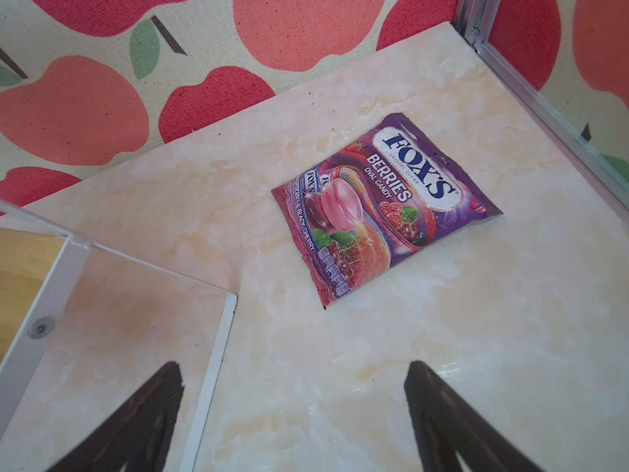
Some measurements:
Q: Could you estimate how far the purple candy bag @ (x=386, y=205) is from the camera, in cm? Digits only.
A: 22.4
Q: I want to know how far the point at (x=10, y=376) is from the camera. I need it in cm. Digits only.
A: 9.4
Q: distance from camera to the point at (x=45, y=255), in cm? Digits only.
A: 10.8
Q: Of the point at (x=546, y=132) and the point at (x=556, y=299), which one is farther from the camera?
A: point at (x=546, y=132)
